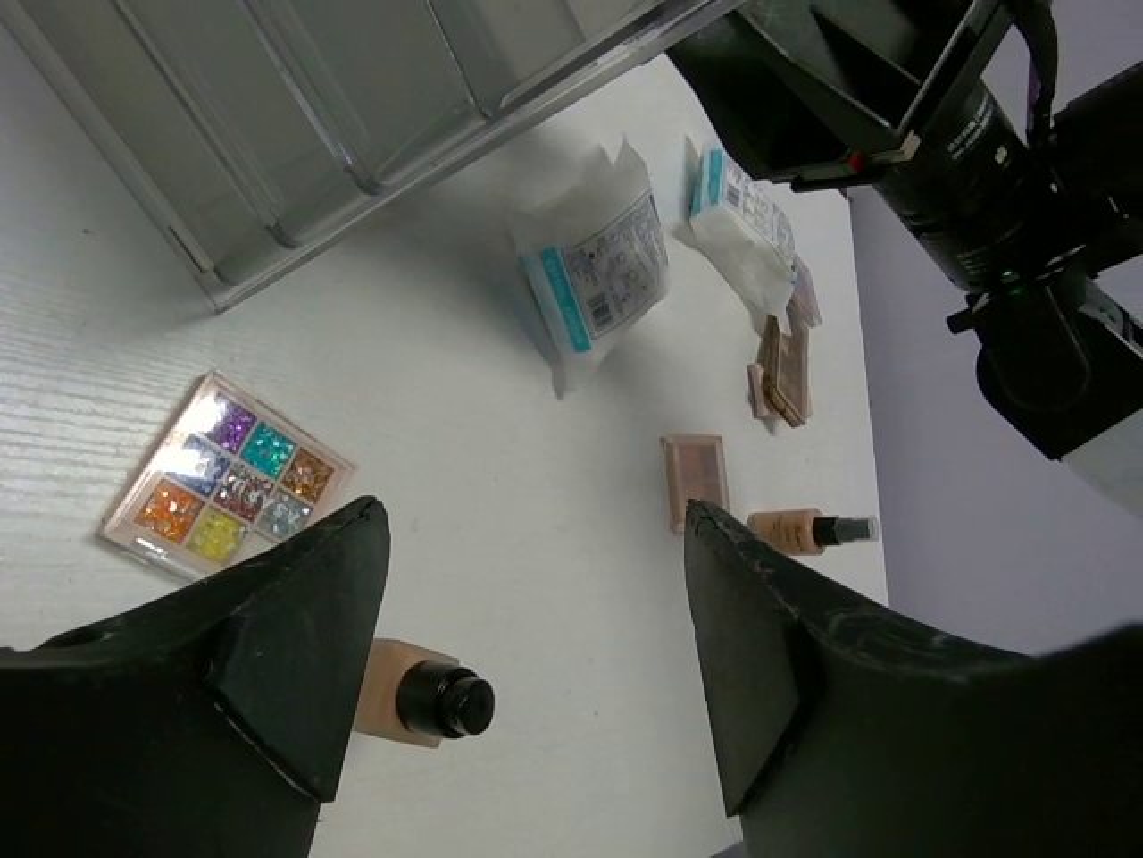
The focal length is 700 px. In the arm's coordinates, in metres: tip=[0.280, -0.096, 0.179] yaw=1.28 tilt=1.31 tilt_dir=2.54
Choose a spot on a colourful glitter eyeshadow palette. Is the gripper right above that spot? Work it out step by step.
Colourful glitter eyeshadow palette: pixel (236, 478)
Spot straight below the gripper: (199, 564)
Gap right in the image: about 0.008 m
Gap up in the image: about 0.034 m
Image right, in the arm's axes = (cos(yaw), sin(yaw)) = (cos(1.28), sin(1.28)) = (0.287, 0.958)
Image up, in the arm's axes = (-sin(yaw), cos(yaw)) = (-0.958, 0.287)
Move = gap right * image right + gap up * image up = 0.008 * (0.287, 0.958) + 0.034 * (-0.958, 0.287) = (-0.030, 0.017) m
Goal = tip + move = (0.280, -0.096) + (-0.030, 0.017) = (0.250, -0.079) m
Length of the move = sqrt((-0.030)^2 + 0.017^2) = 0.034 m
Lined up (within 0.02 m)? 0.034 >= 0.02, so no
